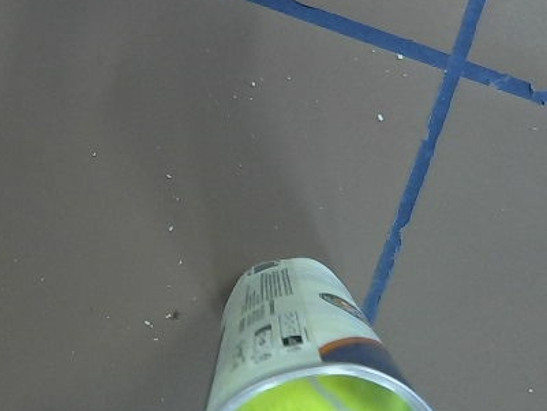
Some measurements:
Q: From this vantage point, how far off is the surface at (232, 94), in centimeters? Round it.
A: Its depth is about 37 cm.
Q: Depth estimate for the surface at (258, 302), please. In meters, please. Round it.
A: Around 0.27 m.
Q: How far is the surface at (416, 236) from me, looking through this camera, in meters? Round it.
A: The camera is 0.38 m from the surface at (416, 236).
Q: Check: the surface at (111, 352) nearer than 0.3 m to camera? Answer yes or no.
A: no
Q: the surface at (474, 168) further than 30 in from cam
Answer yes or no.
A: no
